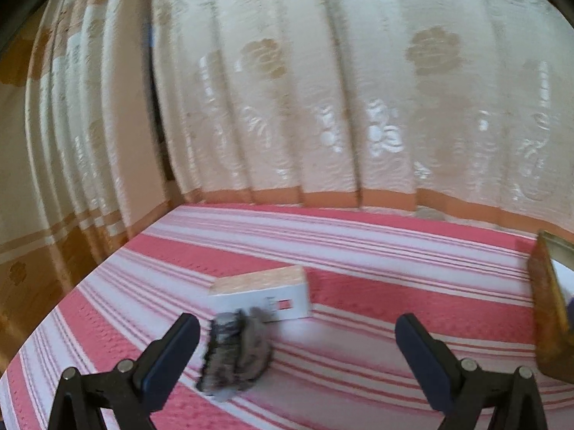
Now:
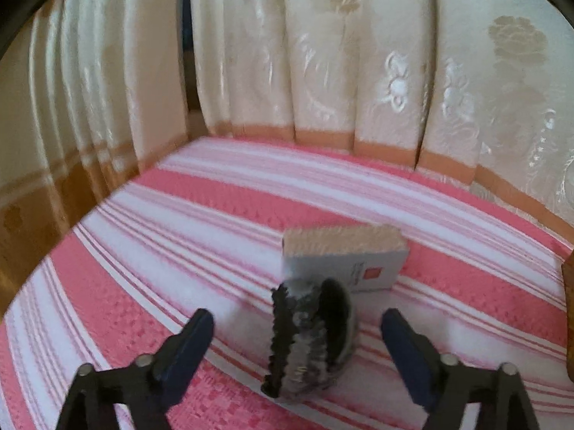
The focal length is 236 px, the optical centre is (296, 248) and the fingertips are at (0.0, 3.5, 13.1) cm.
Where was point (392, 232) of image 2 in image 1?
[297, 270]
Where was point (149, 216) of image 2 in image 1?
[134, 274]
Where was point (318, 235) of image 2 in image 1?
[239, 279]
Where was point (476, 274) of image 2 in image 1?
[406, 294]
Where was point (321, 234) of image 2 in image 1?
[242, 279]
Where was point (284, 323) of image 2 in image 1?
[212, 341]
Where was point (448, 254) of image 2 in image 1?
[376, 280]
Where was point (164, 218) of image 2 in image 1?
[145, 275]
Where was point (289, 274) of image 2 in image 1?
[221, 309]
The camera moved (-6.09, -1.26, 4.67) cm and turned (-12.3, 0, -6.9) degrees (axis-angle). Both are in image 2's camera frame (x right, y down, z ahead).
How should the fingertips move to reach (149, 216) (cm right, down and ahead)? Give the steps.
Same point in image 1: (134, 274)
Lens distortion: too large to triangulate
Estimated depth ≈ 22.4 cm
Right of the camera ≈ -16.5 cm
Down from the camera ≈ -3.6 cm
Offset = (right, down, depth) - fingertips = (-16.5, -3.6, 22.4) - (0.0, 3.5, 13.1) = (-16.5, -7.1, 9.3) cm
Between the fingers? no
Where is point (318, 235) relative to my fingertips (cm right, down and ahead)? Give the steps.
Same point in image 1: (239, 279)
Lens distortion: small
Without the rotation = (239, 279) rotated by (12.3, 0, 6.9) degrees = (239, 221)
Disparity in x = 239 - 318 = -79 px
Pixels from centre = 239 - 296 = -57 px
Depth = (focal length × move right - pixels from centre × move ahead) / disparity = (236 × (-6.09) - (-57) × 4.67) / (-79) = (-1437.24 - (-266.19)) / (-79) = -1171.05 / (-79) = 14.8 cm
Right of the camera = (x - centre x) × depth / focal length = (318 - 296) × 14.8 / 236 = 1.4 cm
Down from the camera = (y - centre y) × depth / focal length = (235 - 248) × 14.8 / 236 = -0.8 cm
Offset = (right, down, depth) - fingertips = (1.4, -0.8, 14.8) - (0.0, 3.5, 13.1) = (1.4, -4.3, 1.7) cm
Between the fingers? no
